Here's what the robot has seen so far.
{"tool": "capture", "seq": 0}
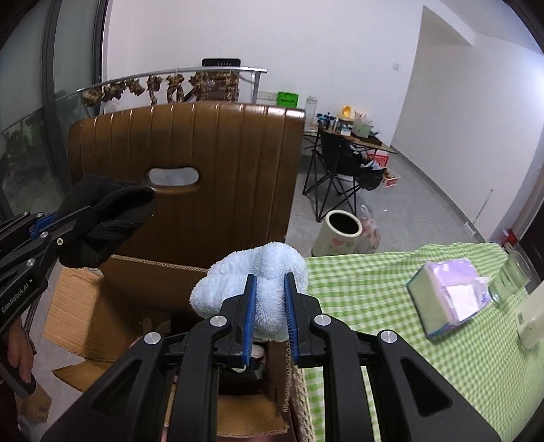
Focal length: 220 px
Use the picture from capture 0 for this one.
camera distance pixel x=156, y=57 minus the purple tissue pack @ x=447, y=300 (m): 1.11
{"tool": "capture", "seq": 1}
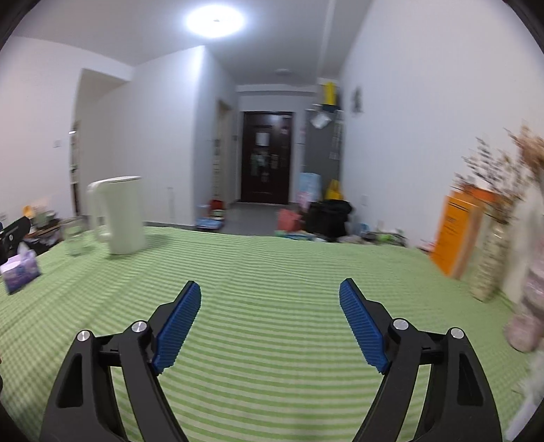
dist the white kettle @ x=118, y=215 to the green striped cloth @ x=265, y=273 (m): 0.42
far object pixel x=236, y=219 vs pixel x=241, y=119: pixel x=241, y=119
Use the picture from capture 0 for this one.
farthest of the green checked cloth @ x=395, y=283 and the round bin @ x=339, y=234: round bin
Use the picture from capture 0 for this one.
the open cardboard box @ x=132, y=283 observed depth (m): 0.30
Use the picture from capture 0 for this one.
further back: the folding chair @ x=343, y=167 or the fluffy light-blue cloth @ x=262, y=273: folding chair
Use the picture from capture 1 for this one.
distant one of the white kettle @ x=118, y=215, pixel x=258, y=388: white kettle @ x=118, y=215
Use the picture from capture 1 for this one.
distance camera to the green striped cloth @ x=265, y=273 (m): 0.47
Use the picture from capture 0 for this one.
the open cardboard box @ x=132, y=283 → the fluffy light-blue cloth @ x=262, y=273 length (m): 0.30
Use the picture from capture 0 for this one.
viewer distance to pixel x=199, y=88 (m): 1.16
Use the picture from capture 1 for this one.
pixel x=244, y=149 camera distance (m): 4.60
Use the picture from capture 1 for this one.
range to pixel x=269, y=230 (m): 3.05
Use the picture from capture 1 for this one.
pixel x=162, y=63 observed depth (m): 2.27
